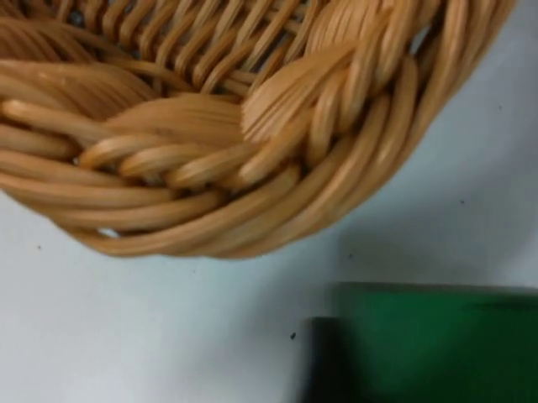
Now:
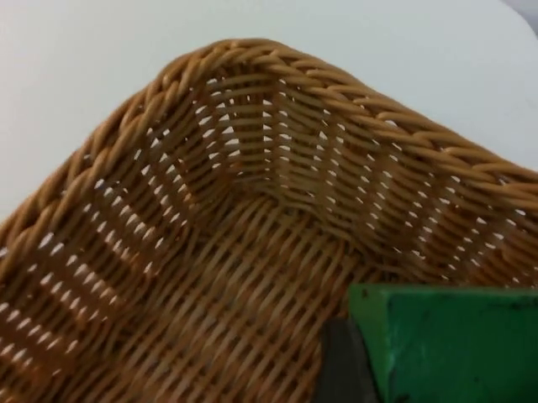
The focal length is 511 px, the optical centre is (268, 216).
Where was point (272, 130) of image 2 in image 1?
out of view
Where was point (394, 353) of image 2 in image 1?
moved
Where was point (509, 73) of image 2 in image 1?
out of view
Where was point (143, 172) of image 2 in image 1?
out of view
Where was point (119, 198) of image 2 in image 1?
out of view
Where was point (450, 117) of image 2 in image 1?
out of view
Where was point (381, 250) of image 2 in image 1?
out of view
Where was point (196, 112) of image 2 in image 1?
out of view
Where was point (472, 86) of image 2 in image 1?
out of view
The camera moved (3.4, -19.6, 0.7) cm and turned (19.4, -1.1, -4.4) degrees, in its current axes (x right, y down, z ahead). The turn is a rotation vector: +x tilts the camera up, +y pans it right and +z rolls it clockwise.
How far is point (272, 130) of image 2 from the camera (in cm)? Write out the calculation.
Match in image 1: out of view, so can't triangulate
Estimated depth ≈ 20.8 cm
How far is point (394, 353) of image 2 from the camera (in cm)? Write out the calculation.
Match in image 1: it moved, so can't triangulate
Estimated depth ≈ 8.5 cm
